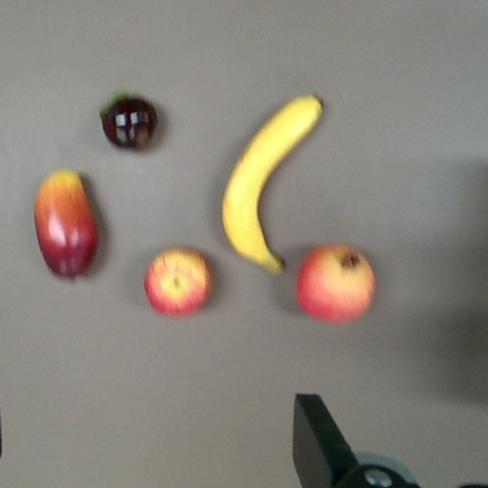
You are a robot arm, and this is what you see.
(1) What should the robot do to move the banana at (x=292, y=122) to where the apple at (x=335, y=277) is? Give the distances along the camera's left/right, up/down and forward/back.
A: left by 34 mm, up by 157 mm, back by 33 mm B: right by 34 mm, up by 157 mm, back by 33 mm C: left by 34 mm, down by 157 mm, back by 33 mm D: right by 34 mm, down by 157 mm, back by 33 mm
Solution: D
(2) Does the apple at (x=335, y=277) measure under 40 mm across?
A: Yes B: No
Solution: B
